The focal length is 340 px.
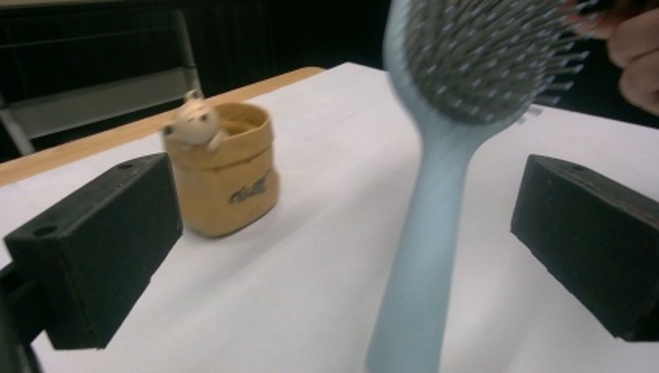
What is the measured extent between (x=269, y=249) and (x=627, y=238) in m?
0.212

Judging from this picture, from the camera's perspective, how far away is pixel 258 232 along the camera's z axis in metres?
0.260

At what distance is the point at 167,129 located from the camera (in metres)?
0.198

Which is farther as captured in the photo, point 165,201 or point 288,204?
point 288,204

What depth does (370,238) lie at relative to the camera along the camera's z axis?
256 millimetres

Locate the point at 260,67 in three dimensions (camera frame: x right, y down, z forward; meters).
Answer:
(-0.434, -0.744, 2.094)

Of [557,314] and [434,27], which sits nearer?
[434,27]

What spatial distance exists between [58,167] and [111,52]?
4.822 feet

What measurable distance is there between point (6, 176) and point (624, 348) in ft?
1.740

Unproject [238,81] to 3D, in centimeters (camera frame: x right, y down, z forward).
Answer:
(-54.5, -62.9, 200.6)

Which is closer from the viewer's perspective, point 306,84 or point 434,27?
point 434,27

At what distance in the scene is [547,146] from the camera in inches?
14.96

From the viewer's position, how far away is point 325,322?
197 millimetres

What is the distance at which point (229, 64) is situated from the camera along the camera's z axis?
191.7 cm

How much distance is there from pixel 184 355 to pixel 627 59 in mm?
277

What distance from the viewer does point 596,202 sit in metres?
0.068

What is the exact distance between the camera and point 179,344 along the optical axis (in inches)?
7.30

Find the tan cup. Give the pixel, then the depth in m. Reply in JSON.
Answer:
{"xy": [226, 167], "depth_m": 0.227}
